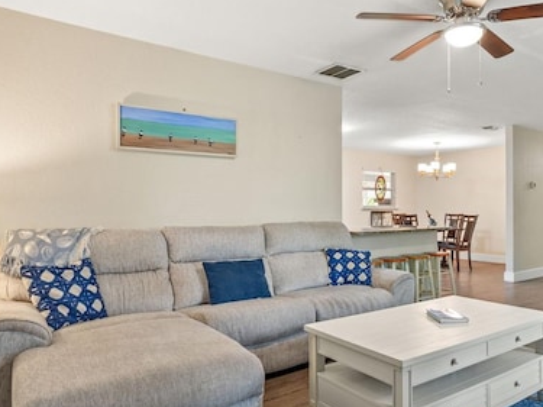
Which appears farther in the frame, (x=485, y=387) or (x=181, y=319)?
(x=181, y=319)

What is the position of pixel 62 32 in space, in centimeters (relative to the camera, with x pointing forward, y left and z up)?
(321, 137, 115)

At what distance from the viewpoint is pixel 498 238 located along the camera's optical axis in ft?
26.1

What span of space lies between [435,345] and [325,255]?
1.93 m

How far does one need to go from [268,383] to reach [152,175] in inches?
70.2

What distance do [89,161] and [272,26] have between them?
1602 millimetres

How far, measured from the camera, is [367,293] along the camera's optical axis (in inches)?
124

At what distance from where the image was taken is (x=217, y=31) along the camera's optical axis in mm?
3184

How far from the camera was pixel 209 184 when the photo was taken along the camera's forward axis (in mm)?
3694

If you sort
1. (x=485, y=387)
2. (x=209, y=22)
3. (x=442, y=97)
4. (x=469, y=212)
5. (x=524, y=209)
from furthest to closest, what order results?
(x=469, y=212), (x=524, y=209), (x=442, y=97), (x=209, y=22), (x=485, y=387)

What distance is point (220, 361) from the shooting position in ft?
6.07

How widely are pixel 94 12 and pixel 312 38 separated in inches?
56.1

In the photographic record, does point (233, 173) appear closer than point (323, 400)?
No

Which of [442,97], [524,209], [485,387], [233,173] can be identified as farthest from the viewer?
[524,209]

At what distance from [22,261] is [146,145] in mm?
1182

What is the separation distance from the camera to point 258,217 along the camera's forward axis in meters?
3.92

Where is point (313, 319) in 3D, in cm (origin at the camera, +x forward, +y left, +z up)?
(287, -30, -80)

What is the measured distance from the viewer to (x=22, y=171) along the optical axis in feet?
10.1

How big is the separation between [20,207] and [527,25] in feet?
11.7

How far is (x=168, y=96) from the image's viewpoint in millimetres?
3557

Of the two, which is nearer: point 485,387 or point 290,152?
point 485,387

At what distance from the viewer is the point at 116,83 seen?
337cm

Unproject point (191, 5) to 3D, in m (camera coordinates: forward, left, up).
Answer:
(2.82, 0.47, 1.22)
